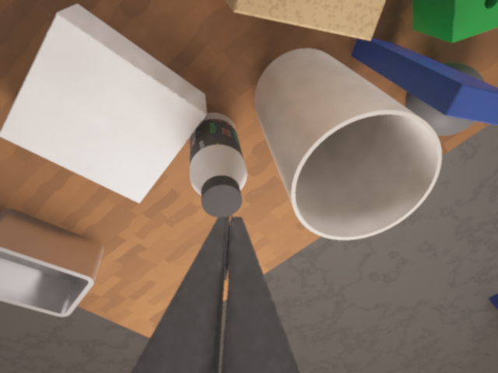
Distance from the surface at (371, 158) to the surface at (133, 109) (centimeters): 19.5
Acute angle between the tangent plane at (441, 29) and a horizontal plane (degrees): 90
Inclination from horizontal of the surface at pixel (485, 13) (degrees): 0
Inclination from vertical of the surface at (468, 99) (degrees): 90
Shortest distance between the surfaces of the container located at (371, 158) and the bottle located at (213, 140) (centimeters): 2.3
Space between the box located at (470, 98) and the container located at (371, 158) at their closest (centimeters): 1.1
